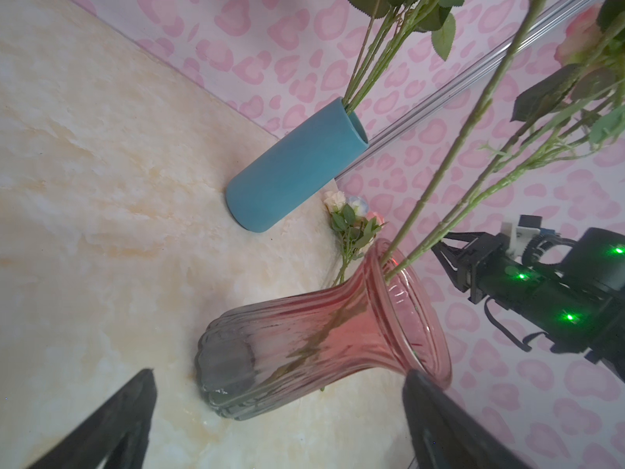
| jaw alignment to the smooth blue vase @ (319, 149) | 0.058 metres right, then 0.029 metres up |
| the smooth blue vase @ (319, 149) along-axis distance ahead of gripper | 0.279 metres |
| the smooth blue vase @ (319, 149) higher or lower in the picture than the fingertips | higher |
